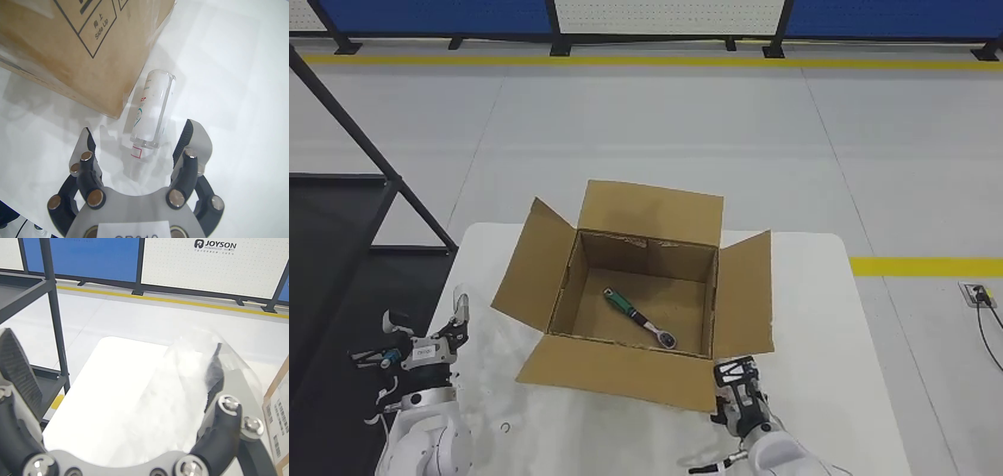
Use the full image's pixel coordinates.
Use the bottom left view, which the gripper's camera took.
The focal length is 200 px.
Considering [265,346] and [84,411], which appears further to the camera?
[265,346]

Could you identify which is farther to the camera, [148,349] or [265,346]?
[265,346]

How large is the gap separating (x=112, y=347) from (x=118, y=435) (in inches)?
8.60

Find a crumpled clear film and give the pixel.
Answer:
[191,365]

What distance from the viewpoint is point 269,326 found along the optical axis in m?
2.074

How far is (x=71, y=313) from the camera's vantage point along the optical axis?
1.853 m

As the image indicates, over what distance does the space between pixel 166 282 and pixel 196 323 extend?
0.688 m

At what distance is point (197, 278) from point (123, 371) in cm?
215.7

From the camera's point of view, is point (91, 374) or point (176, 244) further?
point (176, 244)

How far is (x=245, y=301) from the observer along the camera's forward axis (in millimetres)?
2489

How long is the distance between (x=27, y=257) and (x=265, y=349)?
2694 millimetres

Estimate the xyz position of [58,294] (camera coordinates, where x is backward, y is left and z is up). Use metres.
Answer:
(-2.173, 0.979, 0.722)

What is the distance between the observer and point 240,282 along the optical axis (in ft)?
7.427

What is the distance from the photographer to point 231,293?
2343mm

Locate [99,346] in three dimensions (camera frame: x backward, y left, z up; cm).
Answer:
(-46.7, 10.4, 2.4)

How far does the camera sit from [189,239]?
202.4cm

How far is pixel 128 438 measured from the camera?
30.7 centimetres

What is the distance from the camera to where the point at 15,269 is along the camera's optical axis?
2.285m
